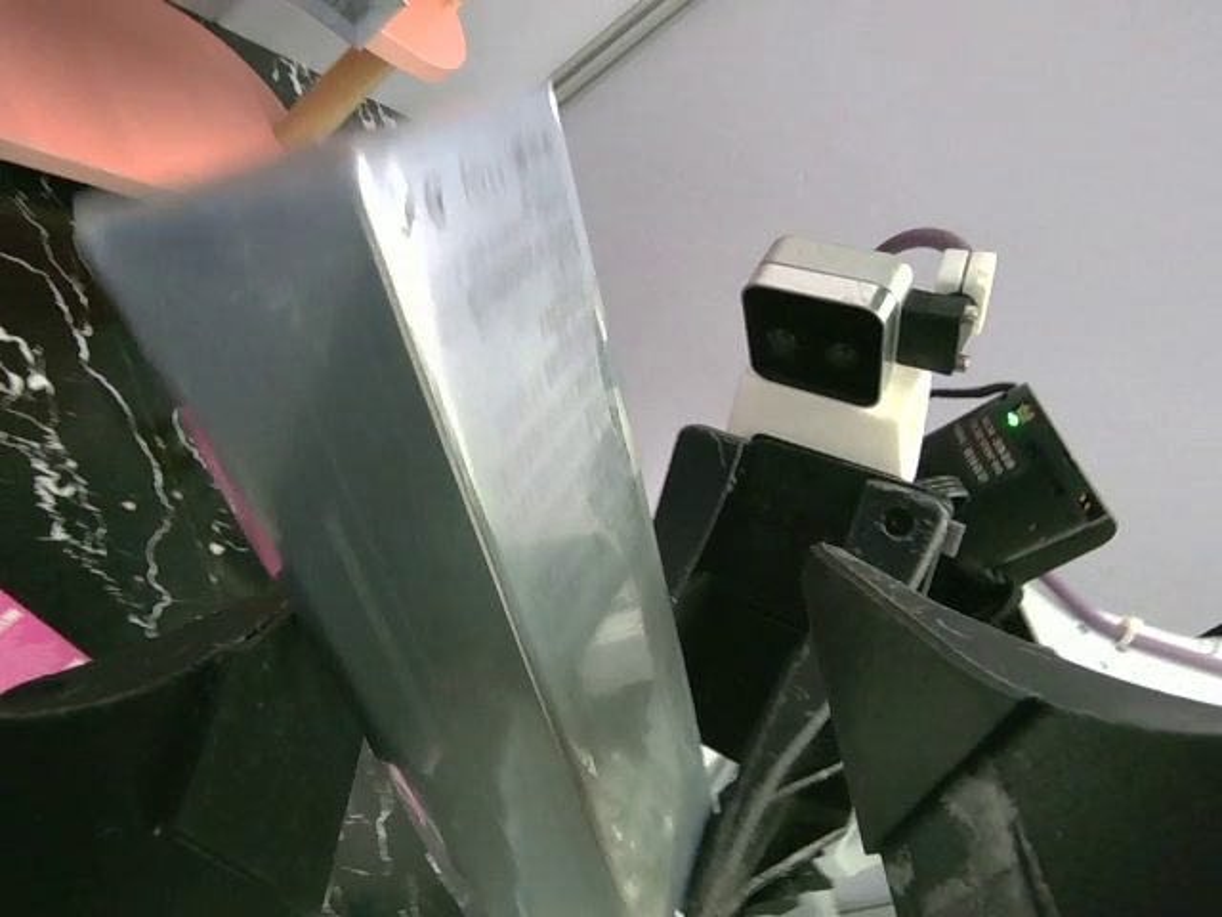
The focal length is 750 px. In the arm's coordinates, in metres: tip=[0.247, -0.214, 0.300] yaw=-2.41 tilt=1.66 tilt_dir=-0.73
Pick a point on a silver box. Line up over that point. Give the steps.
Silver box: at (371, 314)
Where the gripper would land: left of the image
Gap right in the image ≈ -0.074 m (measured parallel to the ground, though from here the point appears right of the landing spot)
Gap up in the image ≈ -0.038 m
Image right, in the arm's axes = (cos(yaw), sin(yaw)) = (cos(-2.41), sin(-2.41)) = (-0.744, -0.668)
Image up, in the arm's axes = (-sin(yaw), cos(yaw)) = (0.668, -0.744)
Move = gap right * image right + gap up * image up = -0.074 * (-0.744, -0.668) + (-0.038) * (0.668, -0.744) = (0.030, 0.078) m
Goal = tip + move = (0.247, -0.214) + (0.030, 0.078) = (0.277, -0.136) m
Distance to move = sqrt(0.030^2 + 0.078^2) = 0.084 m
Lined up before the move (within 0.02 m)? 0.084 >= 0.02, so no
